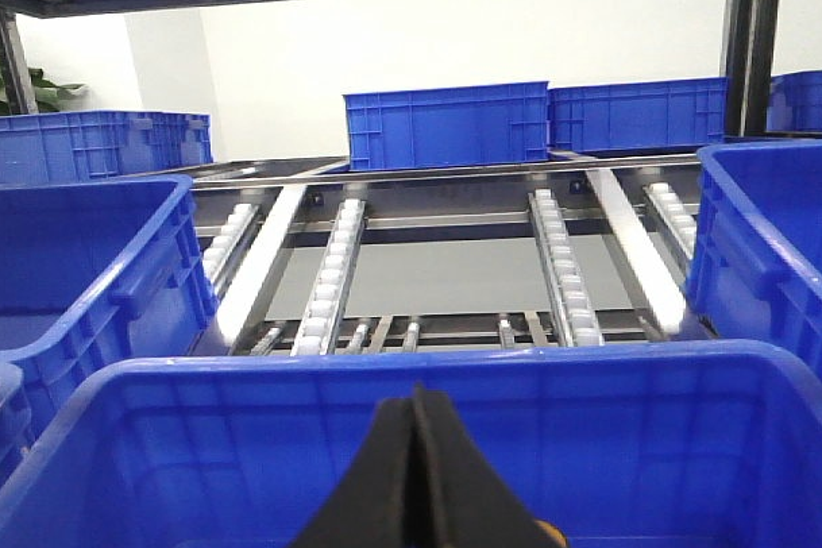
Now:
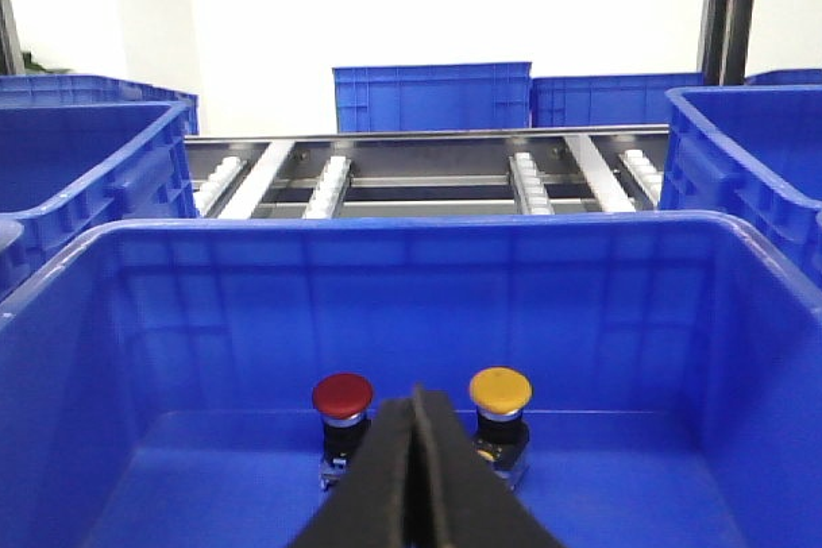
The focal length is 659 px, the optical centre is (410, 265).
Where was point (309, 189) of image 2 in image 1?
[324, 234]
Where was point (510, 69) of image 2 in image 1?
[527, 89]
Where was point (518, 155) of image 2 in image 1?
[539, 193]
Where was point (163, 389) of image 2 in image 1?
[177, 520]
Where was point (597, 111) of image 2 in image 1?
[617, 121]
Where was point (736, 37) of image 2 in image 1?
[762, 37]
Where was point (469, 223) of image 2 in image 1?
[493, 360]
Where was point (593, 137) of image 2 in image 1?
[615, 170]
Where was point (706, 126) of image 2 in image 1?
[743, 203]
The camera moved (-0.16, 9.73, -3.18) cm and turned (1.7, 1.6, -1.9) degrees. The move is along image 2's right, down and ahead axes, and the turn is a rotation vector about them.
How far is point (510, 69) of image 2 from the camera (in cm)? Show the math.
Same point in image 1: (527, 89)
Lens distortion: small
With the camera's turn undone = (527, 89) rotated by (-1.7, -1.6, 1.9) degrees = (513, 114)
Disparity in y = 114 − 69 = 45 px
Pixels from centre = 114 − 265 = -151 px
Depth = (focal length × move down − pixels from centre × move ahead) / disparity = (659 × 9.73 − (-151) × (-3.18)) / 45 = (6412.07 − 480.18) / 45 = 5931.89 / 45 = 131.8 cm
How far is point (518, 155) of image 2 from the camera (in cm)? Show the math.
Same point in image 1: (539, 193)
Lens distortion: small
With the camera's turn undone = (539, 193) rotated by (-1.7, -1.6, 1.9) degrees = (522, 217)
Disparity in y = 217 − 155 = 62 px
Pixels from centre = 217 − 265 = -48 px
Depth = (focal length × move down − pixels from centre × move ahead) / disparity = (659 × 9.73 − (-48) × (-3.18)) / 62 = (6412.07 − 152.64) / 62 = 6259.43 / 62 = 101.0 cm
